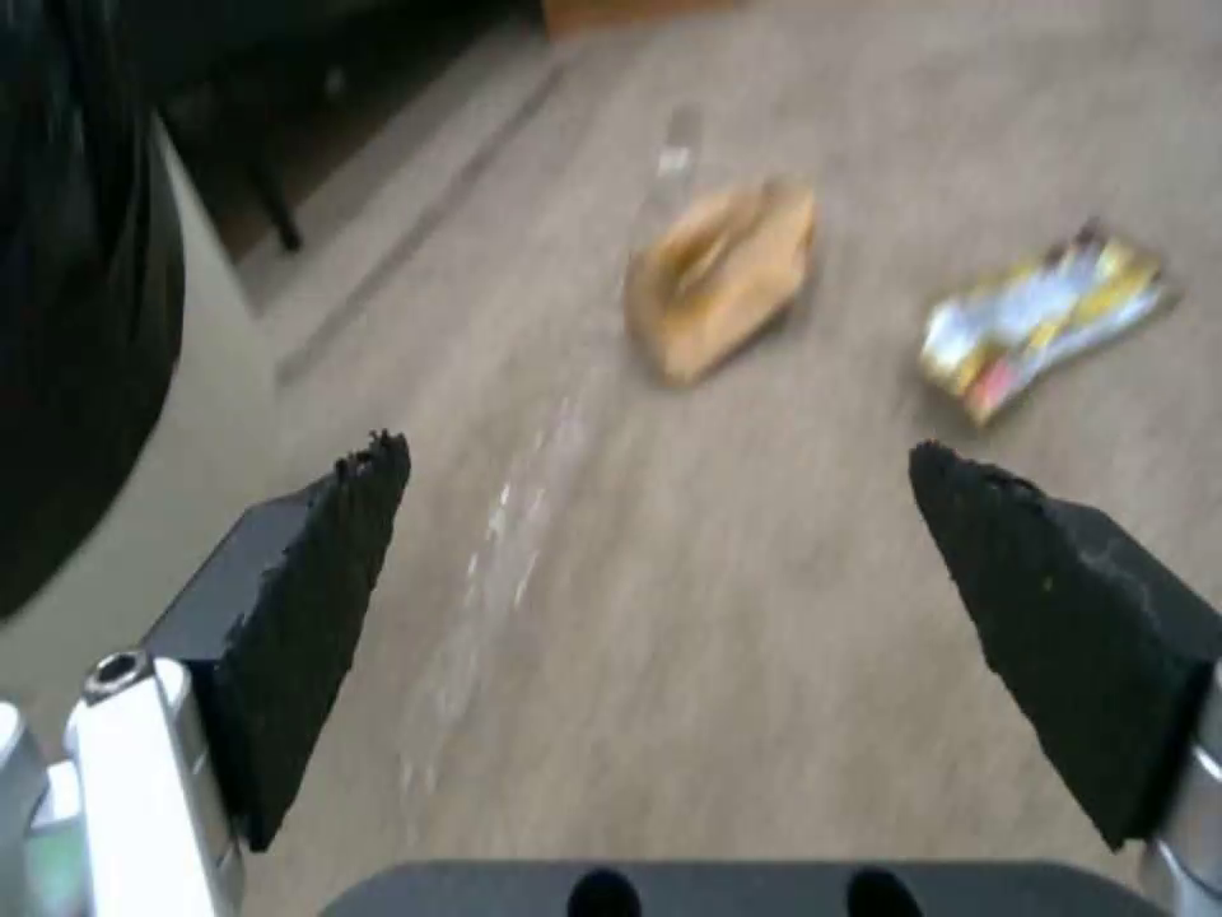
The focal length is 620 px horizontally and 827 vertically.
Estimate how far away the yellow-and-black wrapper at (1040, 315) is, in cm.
40.4
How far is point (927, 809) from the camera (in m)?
0.28
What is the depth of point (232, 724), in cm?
7.1
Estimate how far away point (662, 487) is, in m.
0.43
